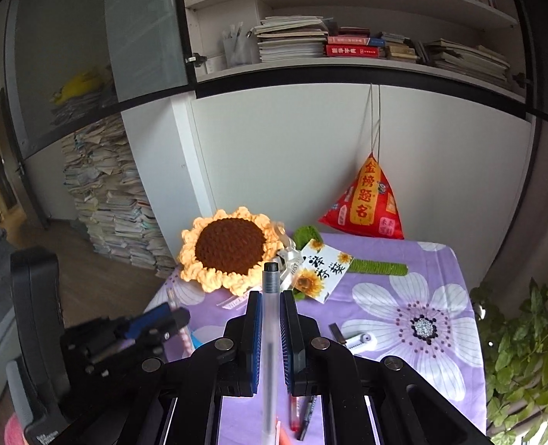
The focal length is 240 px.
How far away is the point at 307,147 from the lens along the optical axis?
61.6 cm

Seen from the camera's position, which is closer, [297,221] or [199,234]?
[199,234]

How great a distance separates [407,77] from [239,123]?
0.471 metres

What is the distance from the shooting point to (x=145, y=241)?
43.28 inches

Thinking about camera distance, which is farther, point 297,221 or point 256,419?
point 297,221

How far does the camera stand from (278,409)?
0.754 ft

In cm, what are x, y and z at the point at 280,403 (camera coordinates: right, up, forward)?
(1.0, -22.7, 23.7)

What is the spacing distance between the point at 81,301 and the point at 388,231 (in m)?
1.580

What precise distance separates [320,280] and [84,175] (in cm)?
132.4

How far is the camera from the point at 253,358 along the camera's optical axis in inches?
2.87

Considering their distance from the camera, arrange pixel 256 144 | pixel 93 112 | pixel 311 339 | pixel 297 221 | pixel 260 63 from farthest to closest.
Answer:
pixel 297 221
pixel 256 144
pixel 260 63
pixel 93 112
pixel 311 339

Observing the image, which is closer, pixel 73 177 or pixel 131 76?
pixel 131 76

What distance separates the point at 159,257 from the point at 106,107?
910 millimetres

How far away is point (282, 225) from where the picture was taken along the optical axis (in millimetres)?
432

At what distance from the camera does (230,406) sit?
235 mm

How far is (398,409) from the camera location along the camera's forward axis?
0.143 ft

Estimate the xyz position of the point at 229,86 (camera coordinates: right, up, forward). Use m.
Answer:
(-0.123, 0.384, 0.585)

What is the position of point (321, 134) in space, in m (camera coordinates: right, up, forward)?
(0.125, 0.231, 0.587)

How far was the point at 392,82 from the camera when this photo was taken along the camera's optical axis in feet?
1.526

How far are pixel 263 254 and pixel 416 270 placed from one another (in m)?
0.293

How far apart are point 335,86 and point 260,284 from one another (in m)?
0.486

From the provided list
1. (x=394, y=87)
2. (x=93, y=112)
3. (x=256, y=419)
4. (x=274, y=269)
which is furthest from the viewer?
(x=394, y=87)

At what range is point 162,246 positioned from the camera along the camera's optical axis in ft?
3.507
